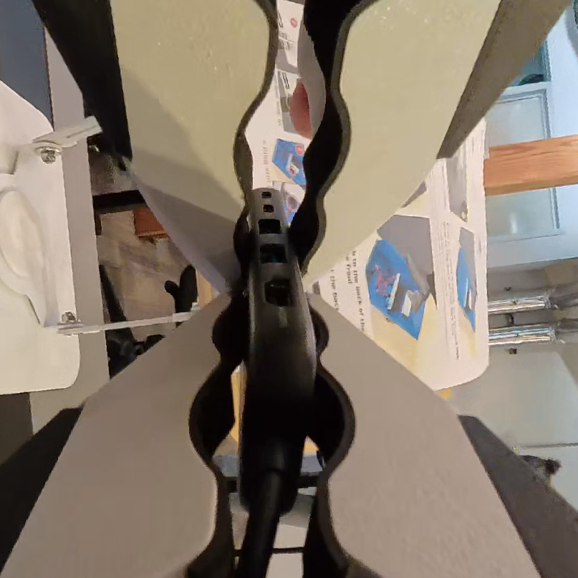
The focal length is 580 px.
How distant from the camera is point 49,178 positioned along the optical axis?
484mm

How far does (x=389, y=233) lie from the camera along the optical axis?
45.0 centimetres

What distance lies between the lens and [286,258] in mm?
130

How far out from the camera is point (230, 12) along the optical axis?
0.102m
